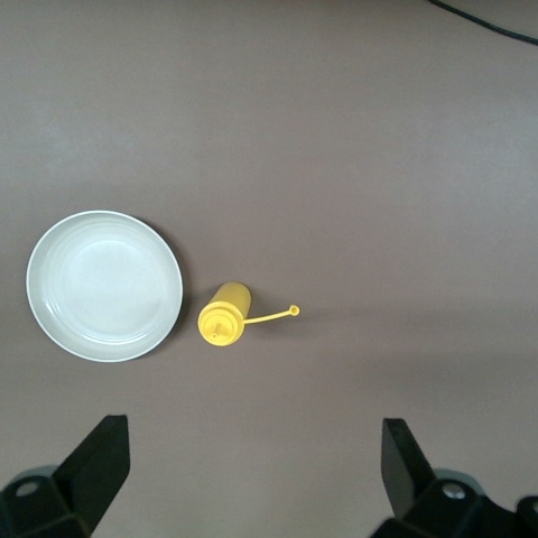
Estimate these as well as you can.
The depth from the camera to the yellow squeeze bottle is 437 mm.
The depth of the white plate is 573 mm.
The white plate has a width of 197 mm.
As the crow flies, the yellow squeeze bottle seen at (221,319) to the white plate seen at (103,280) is 226 mm.
